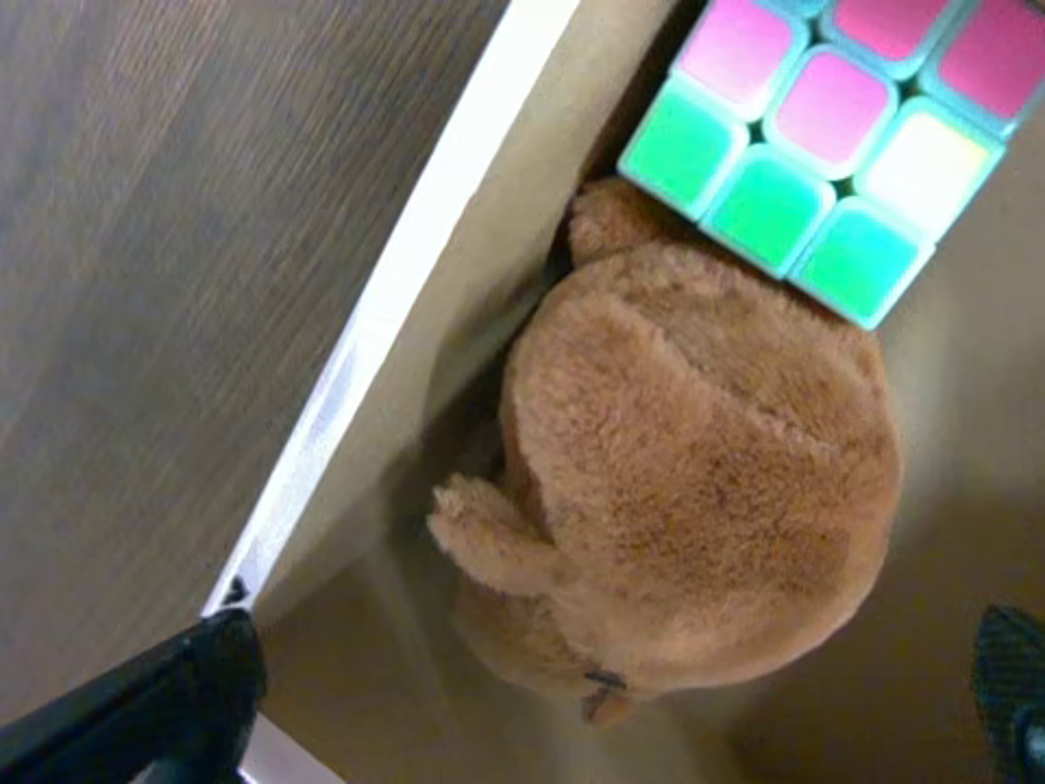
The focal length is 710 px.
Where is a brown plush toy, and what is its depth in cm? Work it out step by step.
Position in the image: (665, 552)
Opposite edges: (502, 402), (874, 578)
Size in pixels = √((874 - 502)² + (578 - 402)²) = 412 px
Physical size ≈ 7.5 cm
Depth = focal length · physical size / size in pixels = 710 · 7.5 / 412 = 12.9 cm
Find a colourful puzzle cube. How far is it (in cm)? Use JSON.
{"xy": [782, 129], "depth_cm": 12.5}
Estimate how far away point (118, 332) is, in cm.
24.8
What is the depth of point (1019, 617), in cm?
8.7
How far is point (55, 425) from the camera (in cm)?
26.5
